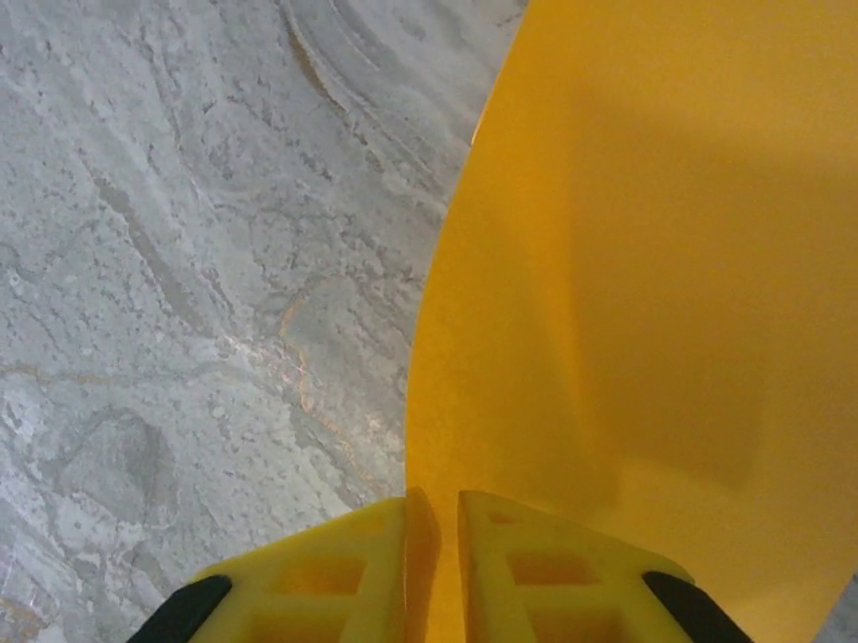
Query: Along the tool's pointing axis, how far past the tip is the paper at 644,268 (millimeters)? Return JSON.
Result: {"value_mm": 28}
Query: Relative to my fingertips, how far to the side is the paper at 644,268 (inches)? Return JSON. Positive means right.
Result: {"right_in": 1.6}
